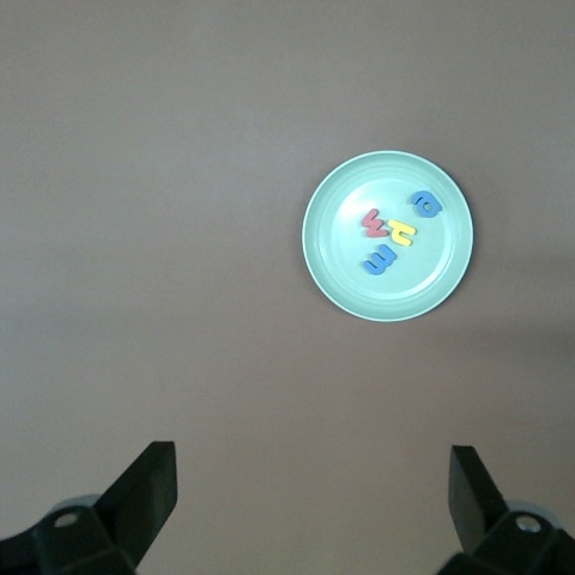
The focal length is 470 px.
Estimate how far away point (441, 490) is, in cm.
61.5
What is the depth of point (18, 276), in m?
0.656
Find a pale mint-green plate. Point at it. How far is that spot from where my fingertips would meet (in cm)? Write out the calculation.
Where the fingertips would meet: at (314, 468), depth ≈ 16.4 cm
Pale mint-green plate: at (400, 185), depth ≈ 55.1 cm
Forward = object depth − fingertip depth = 55.1 − 16.4 = 38.7 cm
Right of the fingertips ≈ 7.8 cm
Down from the fingertips ≈ -19.0 cm
Distance = √(forward² + right² + down²) = √(38.7² + 7.8² + (-19.0)²) = 43.8 cm
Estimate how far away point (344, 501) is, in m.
0.640
